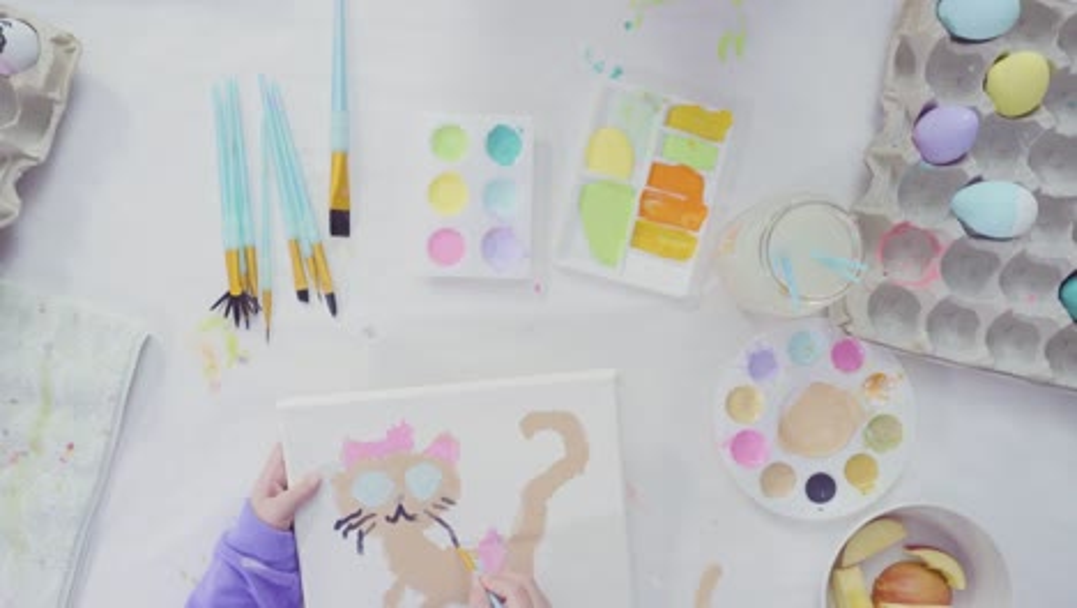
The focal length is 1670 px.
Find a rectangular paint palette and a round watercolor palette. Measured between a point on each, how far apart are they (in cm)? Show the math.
Rectangular paint palette: pixel (647, 190), depth ≈ 118.6 cm
Round watercolor palette: pixel (815, 422), depth ≈ 120.3 cm
Gap in the image plane ≈ 20.6 cm
Depth gap = 120.3 - 118.6 = 1.7 cm
Distance = √(gap in the image plane² + depth gap²) = √(20.6² + 1.7²) = 20.7 cm
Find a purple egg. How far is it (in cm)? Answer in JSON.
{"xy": [946, 134], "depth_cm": 112.3}
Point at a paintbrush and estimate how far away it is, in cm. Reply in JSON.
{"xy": [231, 210], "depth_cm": 116.1}
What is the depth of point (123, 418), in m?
1.168
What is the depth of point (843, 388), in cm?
120.4
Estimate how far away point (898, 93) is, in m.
1.175
